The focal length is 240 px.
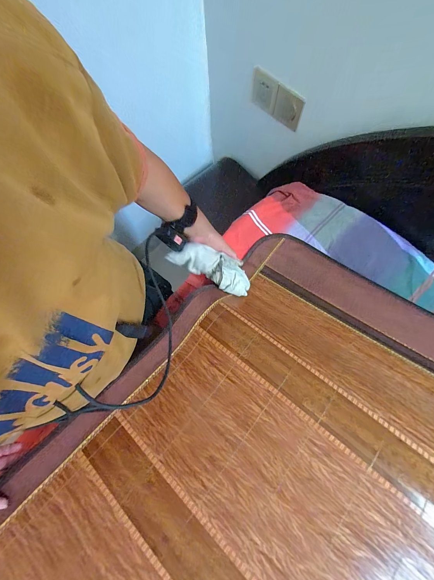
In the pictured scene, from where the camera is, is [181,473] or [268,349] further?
[268,349]

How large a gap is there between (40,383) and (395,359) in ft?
1.973

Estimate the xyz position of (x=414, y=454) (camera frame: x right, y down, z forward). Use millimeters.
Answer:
(298, 248, 362)

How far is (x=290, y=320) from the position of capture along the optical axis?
53.9cm

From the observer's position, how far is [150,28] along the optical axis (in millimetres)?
554

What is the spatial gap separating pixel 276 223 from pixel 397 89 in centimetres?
34.3

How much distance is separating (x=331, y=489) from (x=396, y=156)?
0.650 m

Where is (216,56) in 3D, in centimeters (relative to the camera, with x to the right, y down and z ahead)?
(-0.3, -63.8, 66.4)

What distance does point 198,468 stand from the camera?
1.207ft

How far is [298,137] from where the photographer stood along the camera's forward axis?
0.775 metres

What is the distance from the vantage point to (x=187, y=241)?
20.25 inches

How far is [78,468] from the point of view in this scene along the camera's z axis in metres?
0.368

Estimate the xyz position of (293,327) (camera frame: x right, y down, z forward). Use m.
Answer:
(0.166, 0.081, 0.523)

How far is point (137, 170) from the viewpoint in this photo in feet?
0.975

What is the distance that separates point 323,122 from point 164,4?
0.453 metres

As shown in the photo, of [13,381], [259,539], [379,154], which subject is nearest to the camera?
[13,381]

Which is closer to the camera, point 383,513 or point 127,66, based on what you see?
point 383,513

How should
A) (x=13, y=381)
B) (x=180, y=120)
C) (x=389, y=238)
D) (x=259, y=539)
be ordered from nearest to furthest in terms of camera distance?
(x=13, y=381) → (x=259, y=539) → (x=389, y=238) → (x=180, y=120)

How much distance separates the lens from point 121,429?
1.299 ft

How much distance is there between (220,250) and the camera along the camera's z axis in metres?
0.534

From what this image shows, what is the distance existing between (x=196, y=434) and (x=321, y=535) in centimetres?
21.3

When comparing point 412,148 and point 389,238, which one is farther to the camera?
point 389,238

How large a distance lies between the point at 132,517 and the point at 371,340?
53.4 cm
